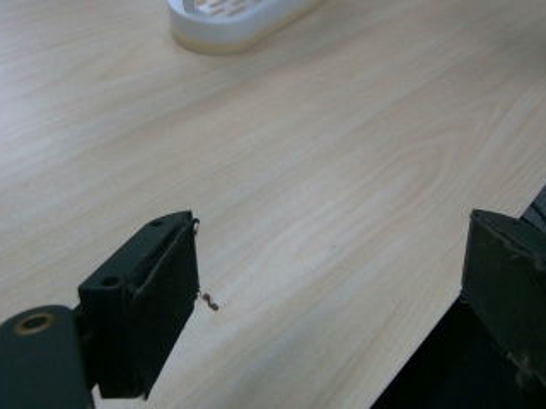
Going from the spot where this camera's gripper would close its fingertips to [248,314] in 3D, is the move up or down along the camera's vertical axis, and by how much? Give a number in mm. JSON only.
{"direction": "down", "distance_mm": 40}

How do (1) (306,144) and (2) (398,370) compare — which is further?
(1) (306,144)

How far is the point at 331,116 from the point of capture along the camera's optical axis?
24.2cm

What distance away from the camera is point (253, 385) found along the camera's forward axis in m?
0.143

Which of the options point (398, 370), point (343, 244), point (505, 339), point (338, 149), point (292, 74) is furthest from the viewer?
point (292, 74)

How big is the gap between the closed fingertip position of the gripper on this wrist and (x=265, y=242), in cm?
7.3

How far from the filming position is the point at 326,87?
26.1 centimetres

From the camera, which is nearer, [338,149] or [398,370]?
[398,370]

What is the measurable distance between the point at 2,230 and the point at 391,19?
0.333 meters

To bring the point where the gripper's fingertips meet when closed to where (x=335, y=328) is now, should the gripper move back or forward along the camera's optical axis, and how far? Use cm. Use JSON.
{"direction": "forward", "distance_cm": 4.6}

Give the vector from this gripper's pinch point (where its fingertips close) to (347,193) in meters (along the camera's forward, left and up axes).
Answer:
(0.092, -0.023, 0.014)

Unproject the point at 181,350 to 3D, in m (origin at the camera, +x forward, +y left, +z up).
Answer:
(0.150, 0.036, -0.058)

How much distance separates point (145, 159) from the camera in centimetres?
20.9

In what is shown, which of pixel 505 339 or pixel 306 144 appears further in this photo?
pixel 306 144

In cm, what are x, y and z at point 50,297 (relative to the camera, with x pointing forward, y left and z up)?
(15.9, 9.1, -3.8)

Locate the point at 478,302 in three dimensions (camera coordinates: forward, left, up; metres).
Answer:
(0.086, -0.050, -0.024)

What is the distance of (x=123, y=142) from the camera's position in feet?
0.705

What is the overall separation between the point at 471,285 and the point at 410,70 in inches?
9.44

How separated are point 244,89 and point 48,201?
13.5cm

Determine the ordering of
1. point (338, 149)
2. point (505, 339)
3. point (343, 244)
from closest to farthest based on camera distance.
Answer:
1. point (505, 339)
2. point (343, 244)
3. point (338, 149)

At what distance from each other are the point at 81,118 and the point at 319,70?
6.38 inches

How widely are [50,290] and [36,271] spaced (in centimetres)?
1.2

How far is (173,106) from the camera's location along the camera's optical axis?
0.237m

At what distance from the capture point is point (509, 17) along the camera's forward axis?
0.358 metres

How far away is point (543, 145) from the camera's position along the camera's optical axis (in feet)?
0.801

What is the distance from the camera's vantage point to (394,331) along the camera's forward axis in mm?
160

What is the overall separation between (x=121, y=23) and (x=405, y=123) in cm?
22.5
